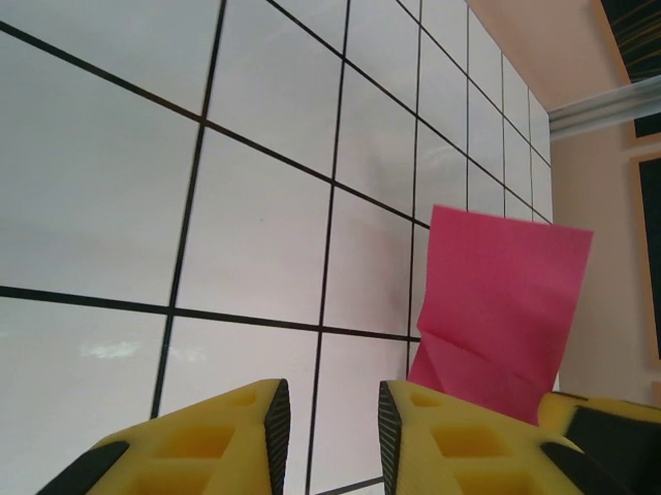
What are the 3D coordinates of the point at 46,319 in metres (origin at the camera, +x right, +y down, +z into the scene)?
(-0.110, 0.027, 0.157)

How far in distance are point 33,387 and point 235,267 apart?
101 mm

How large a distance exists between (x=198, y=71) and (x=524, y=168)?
496 mm

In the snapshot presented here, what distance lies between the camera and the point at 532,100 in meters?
0.631

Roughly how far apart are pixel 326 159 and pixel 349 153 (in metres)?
0.026

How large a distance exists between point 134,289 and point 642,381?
67.1 centimetres

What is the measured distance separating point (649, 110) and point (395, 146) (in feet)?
1.832

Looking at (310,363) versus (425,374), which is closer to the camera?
(310,363)

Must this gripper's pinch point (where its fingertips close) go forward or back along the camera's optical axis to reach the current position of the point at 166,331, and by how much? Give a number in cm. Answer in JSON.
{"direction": "forward", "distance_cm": 9.7}

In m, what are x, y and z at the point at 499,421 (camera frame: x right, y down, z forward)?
(0.029, 0.029, 0.069)

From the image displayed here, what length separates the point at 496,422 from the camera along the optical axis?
0.226 ft

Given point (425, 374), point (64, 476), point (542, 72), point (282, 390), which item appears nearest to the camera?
point (64, 476)

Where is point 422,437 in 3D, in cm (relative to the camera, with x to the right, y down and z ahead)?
(1.5, 3.1, 6.6)

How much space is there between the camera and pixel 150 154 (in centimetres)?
19.3

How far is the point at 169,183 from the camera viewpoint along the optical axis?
199 mm

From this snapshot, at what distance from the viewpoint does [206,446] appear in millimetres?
72

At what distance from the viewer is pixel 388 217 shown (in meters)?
0.326

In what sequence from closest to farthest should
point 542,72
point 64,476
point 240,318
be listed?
point 64,476 < point 240,318 < point 542,72

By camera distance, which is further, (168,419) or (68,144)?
(68,144)

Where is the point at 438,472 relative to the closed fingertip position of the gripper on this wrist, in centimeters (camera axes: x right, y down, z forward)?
(1.4, -0.3, -3.6)

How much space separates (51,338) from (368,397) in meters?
0.201

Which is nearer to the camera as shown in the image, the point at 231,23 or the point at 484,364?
the point at 231,23

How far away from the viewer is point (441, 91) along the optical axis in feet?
1.352

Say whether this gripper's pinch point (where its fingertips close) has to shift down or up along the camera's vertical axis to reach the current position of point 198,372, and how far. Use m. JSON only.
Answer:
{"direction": "down", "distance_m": 0.026}

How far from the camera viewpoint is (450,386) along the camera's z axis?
0.271 metres

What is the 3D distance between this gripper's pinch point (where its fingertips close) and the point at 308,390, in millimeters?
164

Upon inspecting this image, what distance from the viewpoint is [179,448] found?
7.0 cm
